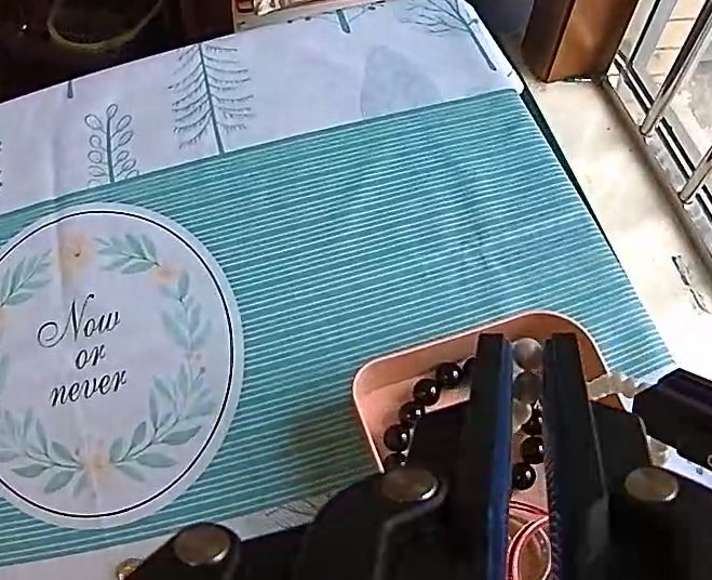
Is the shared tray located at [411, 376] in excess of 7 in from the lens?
Yes.
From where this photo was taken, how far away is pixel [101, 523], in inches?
13.5 in.
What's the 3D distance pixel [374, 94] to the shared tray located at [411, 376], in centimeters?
21.0 cm.
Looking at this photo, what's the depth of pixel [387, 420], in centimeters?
36.3 cm.
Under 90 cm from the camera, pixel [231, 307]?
Yes.
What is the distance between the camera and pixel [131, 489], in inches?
13.9 in.
